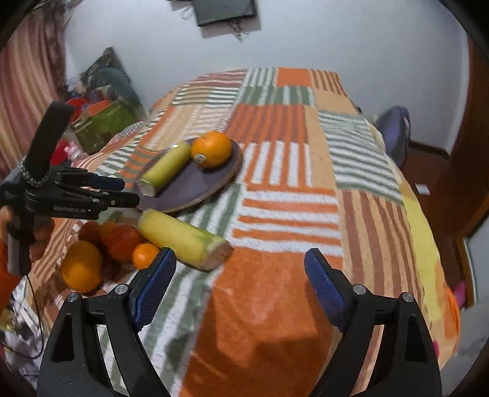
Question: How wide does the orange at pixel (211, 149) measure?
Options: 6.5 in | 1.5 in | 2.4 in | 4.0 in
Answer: 2.4 in

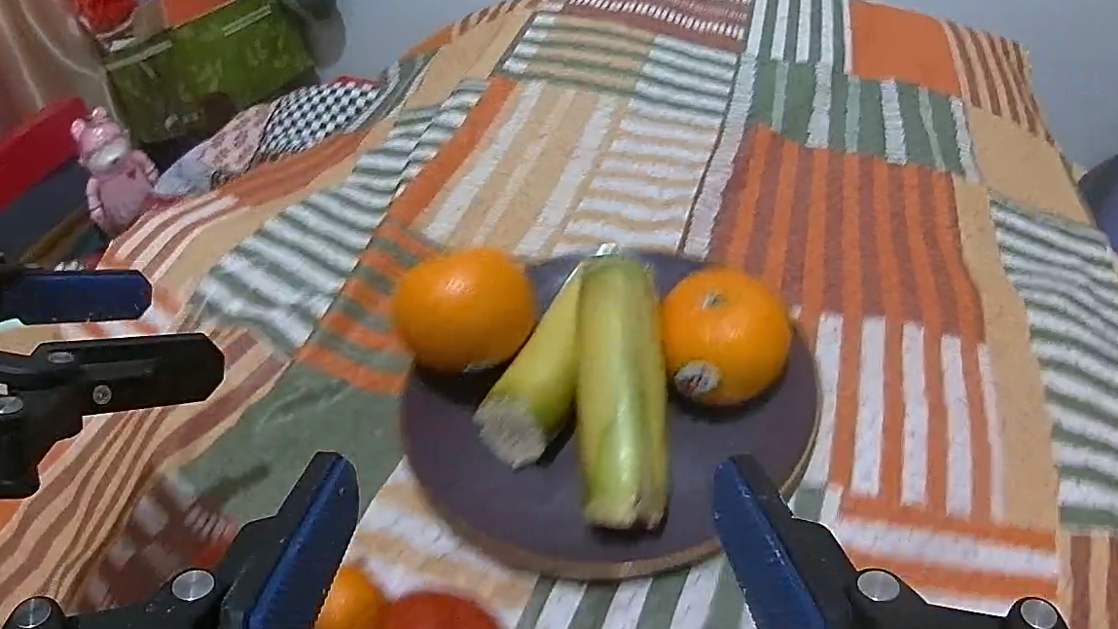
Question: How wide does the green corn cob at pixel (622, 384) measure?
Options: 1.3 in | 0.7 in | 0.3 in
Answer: 1.3 in

